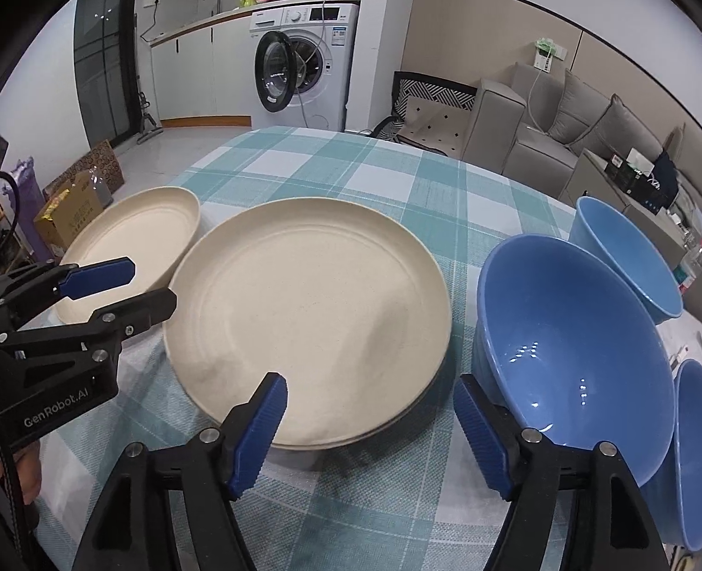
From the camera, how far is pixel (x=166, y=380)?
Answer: approximately 6.4 in
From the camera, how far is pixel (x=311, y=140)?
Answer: approximately 16.7 in
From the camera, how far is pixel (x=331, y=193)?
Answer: approximately 12.5 in
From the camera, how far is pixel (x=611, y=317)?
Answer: approximately 5.6 in
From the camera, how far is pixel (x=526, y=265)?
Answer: approximately 6.3 in
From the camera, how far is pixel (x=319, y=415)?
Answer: approximately 6.0 in
